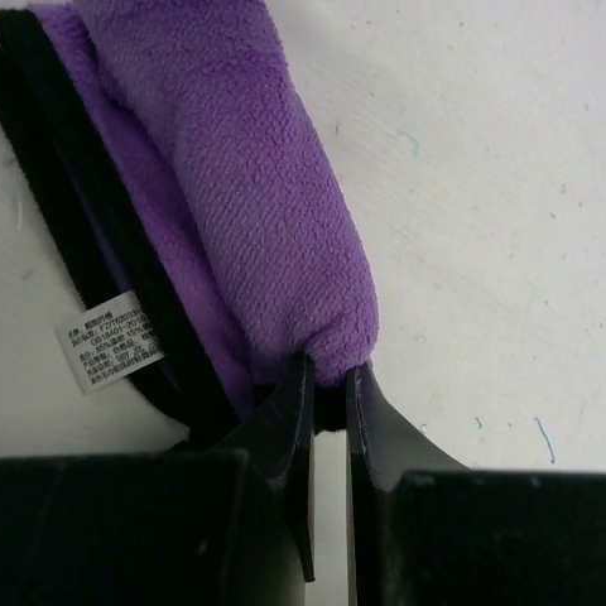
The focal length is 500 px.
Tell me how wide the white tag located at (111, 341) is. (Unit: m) Around 0.024 m.
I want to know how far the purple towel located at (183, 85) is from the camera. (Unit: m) Around 0.136 m.
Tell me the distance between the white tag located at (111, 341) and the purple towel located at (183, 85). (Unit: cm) Around 7.5 cm.
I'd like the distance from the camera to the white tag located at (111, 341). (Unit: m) Around 0.142 m.
